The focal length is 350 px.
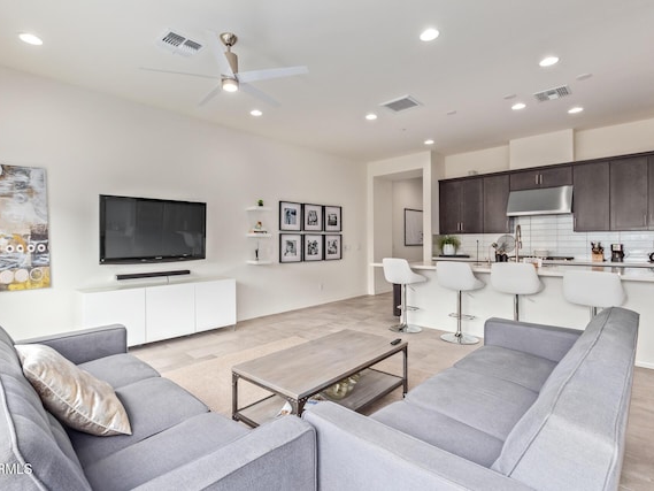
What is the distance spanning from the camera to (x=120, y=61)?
10.4 ft

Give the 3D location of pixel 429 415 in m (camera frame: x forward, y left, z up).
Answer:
(1.58, -0.46, -0.77)

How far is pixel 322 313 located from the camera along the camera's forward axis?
5789mm

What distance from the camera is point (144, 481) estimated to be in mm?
1121

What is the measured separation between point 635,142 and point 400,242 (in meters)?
4.41

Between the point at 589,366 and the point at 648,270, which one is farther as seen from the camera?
the point at 648,270

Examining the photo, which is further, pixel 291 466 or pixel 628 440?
pixel 628 440

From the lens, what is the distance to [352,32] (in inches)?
110

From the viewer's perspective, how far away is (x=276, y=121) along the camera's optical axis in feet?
15.7

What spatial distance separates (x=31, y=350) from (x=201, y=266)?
3314mm

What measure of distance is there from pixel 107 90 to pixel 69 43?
97cm

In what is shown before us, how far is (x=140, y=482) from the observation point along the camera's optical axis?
1.12 metres

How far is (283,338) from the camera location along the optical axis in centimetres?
433

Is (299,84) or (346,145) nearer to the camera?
(299,84)

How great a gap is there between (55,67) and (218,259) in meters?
2.75

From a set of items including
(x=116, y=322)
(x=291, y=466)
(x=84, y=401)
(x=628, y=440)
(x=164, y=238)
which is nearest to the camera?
(x=291, y=466)

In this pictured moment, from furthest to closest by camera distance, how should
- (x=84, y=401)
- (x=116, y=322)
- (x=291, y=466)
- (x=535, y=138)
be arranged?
1. (x=535, y=138)
2. (x=116, y=322)
3. (x=84, y=401)
4. (x=291, y=466)

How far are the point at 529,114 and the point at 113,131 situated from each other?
5.25 m

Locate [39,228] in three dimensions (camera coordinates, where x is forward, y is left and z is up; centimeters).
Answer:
(344, 291, 17)

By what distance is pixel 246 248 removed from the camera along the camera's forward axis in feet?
17.4

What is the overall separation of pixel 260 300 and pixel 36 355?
414cm

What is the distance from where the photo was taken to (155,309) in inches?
154

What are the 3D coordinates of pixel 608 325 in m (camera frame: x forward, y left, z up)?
(1.68, -1.33, -0.38)
